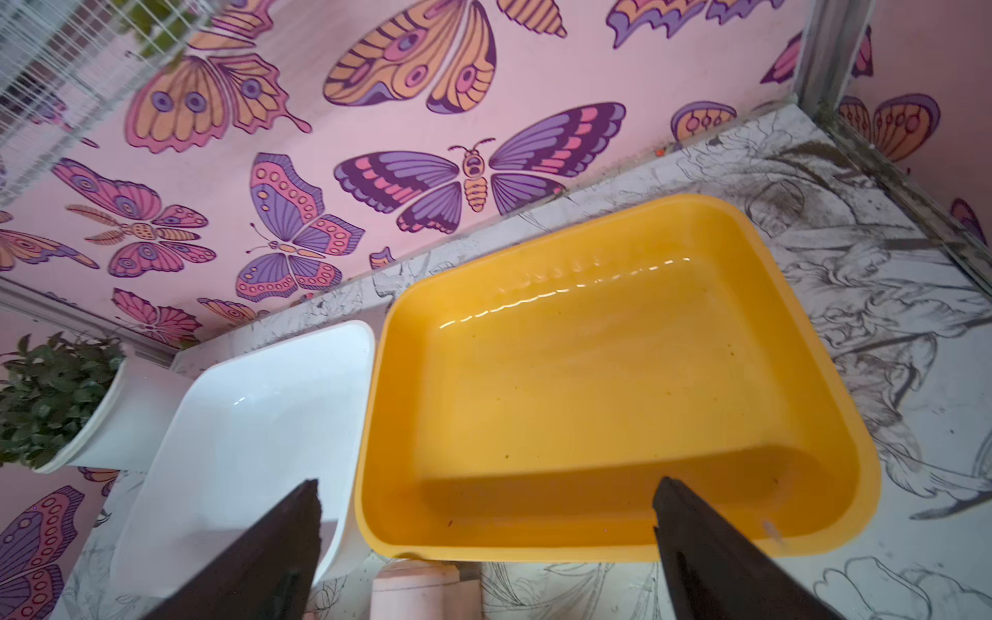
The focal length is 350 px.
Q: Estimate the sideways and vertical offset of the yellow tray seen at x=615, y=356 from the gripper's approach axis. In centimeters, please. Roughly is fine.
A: 12 cm right, 10 cm down
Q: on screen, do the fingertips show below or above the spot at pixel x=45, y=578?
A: above
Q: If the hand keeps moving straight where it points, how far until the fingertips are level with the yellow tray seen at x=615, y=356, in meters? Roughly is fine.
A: 0.22 m
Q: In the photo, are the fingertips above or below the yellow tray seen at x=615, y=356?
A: below
